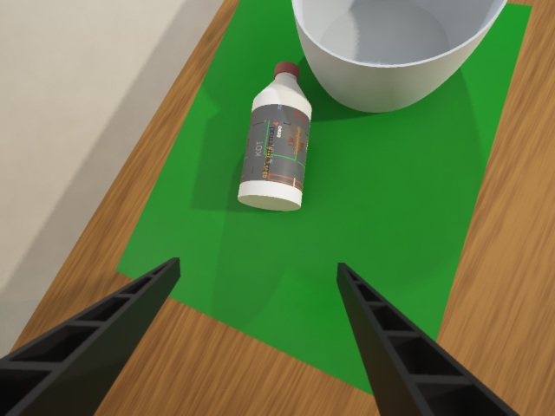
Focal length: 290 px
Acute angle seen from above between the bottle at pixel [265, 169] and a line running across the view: 83°
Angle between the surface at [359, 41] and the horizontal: 0°
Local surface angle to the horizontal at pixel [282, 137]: 21°
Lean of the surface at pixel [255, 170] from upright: 72°
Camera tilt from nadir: 17°
